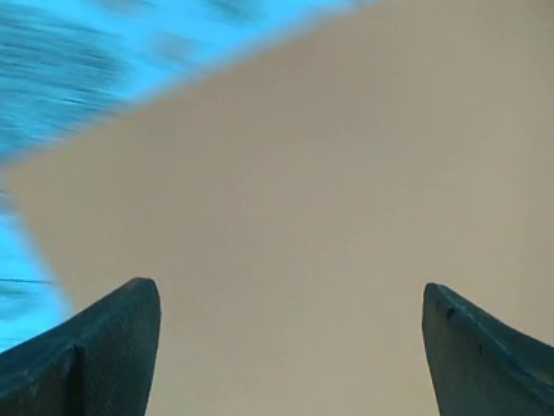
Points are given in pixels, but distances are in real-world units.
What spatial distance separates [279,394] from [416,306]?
8.5 cm

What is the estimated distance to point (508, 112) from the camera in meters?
0.32

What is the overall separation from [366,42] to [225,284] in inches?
5.19

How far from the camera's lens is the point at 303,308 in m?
0.27

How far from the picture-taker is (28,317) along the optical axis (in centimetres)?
22.3

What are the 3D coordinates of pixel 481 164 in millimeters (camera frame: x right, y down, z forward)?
(111, -24, 313)

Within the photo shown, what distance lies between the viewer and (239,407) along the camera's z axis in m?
0.26

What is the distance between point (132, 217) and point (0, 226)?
1.93 inches

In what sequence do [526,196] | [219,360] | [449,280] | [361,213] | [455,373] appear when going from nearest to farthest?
1. [455,373]
2. [219,360]
3. [361,213]
4. [449,280]
5. [526,196]

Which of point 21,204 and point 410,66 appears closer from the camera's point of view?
point 21,204

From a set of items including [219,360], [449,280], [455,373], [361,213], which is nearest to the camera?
[455,373]

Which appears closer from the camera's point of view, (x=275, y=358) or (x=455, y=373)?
(x=455, y=373)

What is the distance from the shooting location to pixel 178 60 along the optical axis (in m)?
0.24

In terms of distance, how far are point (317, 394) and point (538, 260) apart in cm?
15.7

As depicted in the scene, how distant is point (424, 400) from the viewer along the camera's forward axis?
0.31 metres

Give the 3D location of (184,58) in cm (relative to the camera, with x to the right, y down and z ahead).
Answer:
(-3.8, -6.2, 24.2)

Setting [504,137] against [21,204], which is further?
[504,137]

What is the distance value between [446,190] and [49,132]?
19.4 cm

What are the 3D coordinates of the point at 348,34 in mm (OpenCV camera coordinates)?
(33, -81, 273)

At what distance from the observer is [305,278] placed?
272mm

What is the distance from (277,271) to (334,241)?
1.28 inches

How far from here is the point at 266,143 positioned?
26.0 cm

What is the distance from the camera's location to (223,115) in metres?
0.25
